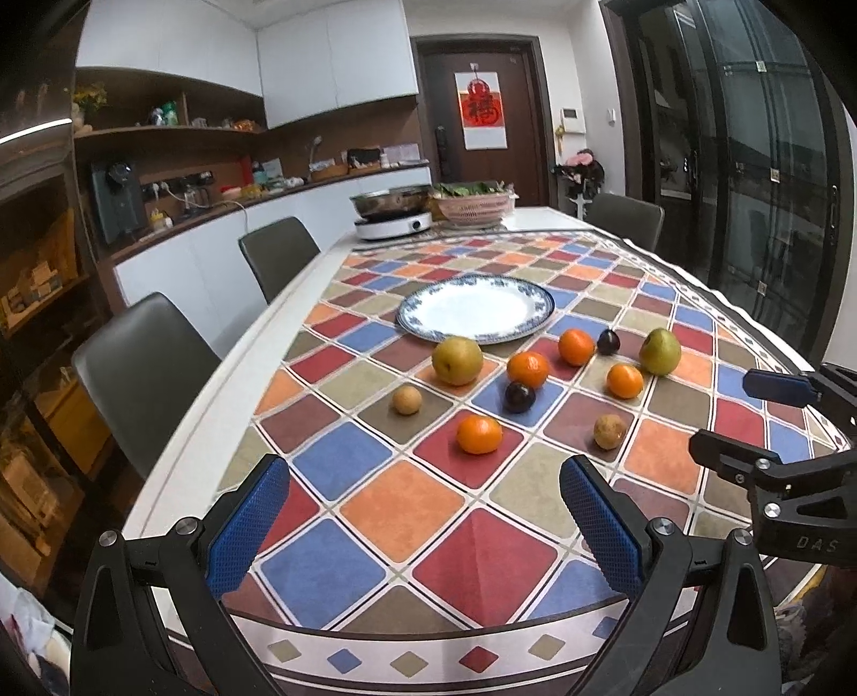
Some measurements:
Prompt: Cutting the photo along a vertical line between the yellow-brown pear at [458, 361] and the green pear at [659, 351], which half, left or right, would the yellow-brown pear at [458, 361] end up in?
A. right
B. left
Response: B

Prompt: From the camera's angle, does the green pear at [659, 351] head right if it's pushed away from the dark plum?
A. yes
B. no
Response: A

